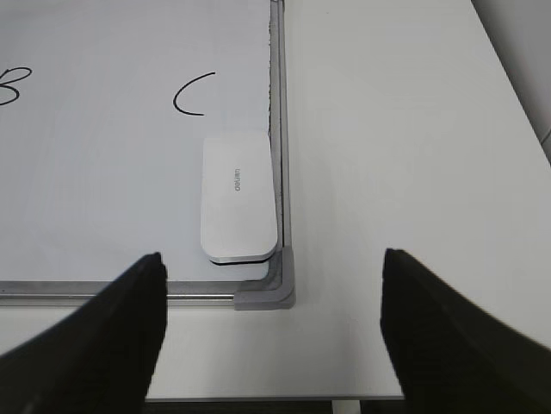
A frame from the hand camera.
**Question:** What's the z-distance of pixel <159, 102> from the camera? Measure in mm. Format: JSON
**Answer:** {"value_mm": 446}

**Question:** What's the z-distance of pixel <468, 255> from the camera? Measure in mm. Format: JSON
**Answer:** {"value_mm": 353}

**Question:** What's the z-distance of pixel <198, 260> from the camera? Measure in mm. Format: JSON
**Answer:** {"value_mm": 339}

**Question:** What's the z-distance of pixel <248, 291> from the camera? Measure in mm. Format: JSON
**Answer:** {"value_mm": 318}

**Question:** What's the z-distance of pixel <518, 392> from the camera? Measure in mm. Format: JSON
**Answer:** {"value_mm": 60}

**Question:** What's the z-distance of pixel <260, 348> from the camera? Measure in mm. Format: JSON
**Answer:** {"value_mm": 308}

